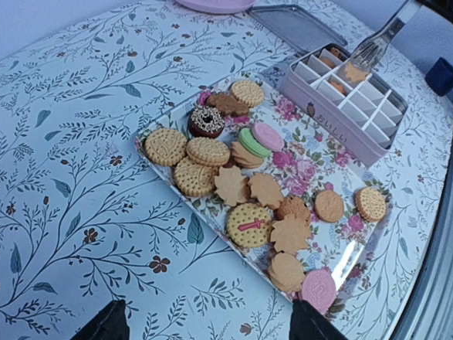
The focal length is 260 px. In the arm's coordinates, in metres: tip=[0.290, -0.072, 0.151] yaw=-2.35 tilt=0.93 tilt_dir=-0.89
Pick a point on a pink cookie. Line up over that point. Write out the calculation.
Pink cookie: pixel (266, 135)
Going straight down, the gripper lands at: (186, 310)
Gap right in the picture ~ 0.088 m
Gap up in the picture ~ 0.192 m
Picture right, in the arm's axes = (cos(yaw), sin(yaw)) = (cos(-2.35), sin(-2.35)) = (-0.703, -0.711)
Picture up, in the arm's axes = (-sin(yaw), cos(yaw)) = (0.711, -0.703)
Move = gap right * picture right + gap up * picture up = 0.088 * (-0.703, -0.711) + 0.192 * (0.711, -0.703) = (0.075, -0.198) m
Target = tip + move = (0.290, -0.072) + (0.075, -0.198) = (0.365, -0.270) m
Distance to move = sqrt(0.075**2 + (-0.198)**2) = 0.212 m
Lined up before the move (within 0.02 m)? 0.212 >= 0.02, so no
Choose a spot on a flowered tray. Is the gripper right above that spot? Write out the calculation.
Flowered tray: pixel (314, 162)
Going straight down, the gripper lands at: (186, 310)
Gap right in the picture ~ 0.159 m
Gap up in the picture ~ 0.172 m
Picture right, in the arm's axes = (cos(yaw), sin(yaw)) = (cos(-2.35), sin(-2.35)) = (-0.703, -0.711)
Picture up, in the arm's axes = (-sin(yaw), cos(yaw)) = (0.711, -0.703)
Move = gap right * picture right + gap up * picture up = 0.159 * (-0.703, -0.711) + 0.172 * (0.711, -0.703) = (0.011, -0.234) m
Target = tip + move = (0.290, -0.072) + (0.011, -0.234) = (0.301, -0.306) m
Distance to move = sqrt(0.011**2 + (-0.234)**2) = 0.234 m
Lined up (within 0.02 m)? 0.234 >= 0.02, so no
